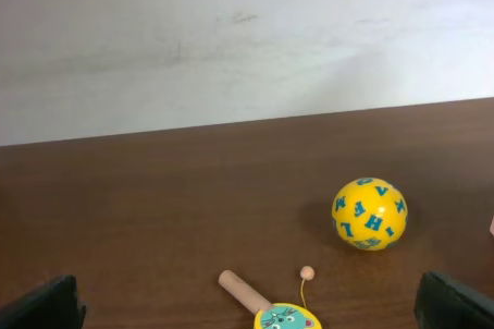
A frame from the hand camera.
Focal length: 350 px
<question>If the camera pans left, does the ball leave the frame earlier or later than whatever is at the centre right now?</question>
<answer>earlier</answer>
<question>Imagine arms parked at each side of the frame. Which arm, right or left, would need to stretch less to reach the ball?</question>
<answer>right</answer>
